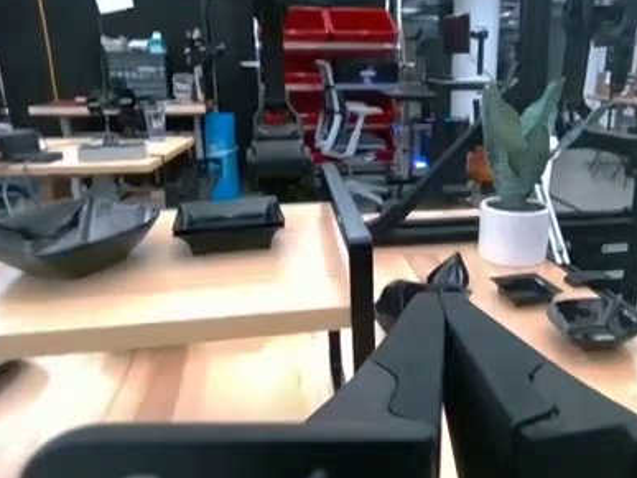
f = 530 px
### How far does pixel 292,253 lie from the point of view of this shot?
~0.3 m

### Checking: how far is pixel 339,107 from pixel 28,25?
~2.6 m

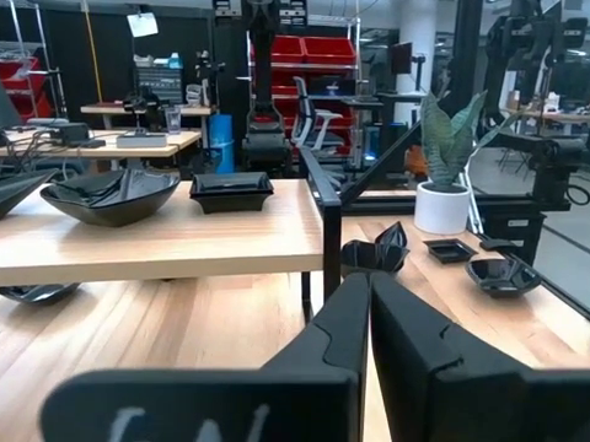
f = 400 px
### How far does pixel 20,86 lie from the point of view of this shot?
~3.9 m

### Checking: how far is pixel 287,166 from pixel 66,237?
~0.5 m

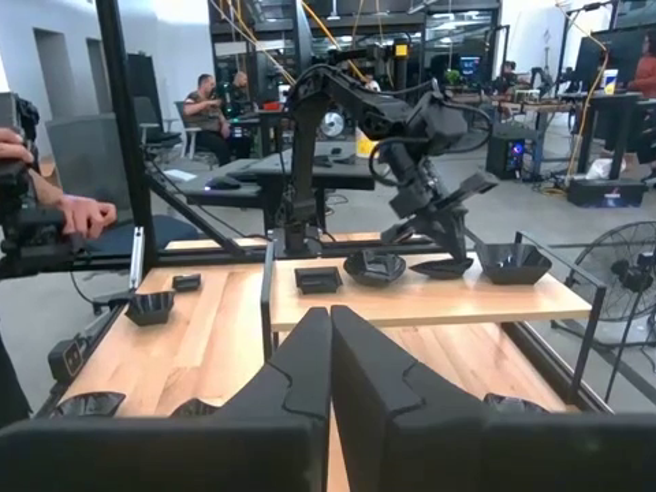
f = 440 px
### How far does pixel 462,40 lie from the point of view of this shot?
~5.3 m

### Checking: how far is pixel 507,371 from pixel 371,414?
~0.7 m

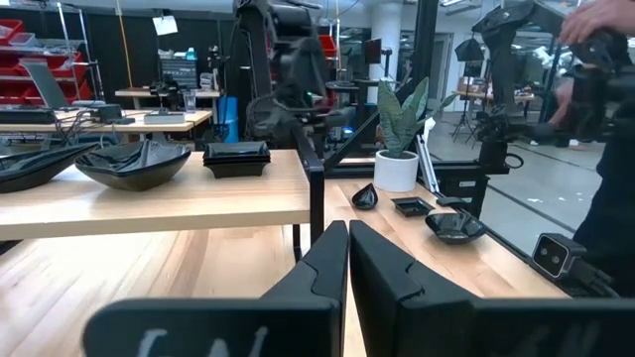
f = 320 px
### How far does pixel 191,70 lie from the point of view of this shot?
~3.7 m

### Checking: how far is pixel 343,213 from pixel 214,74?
~3.4 m

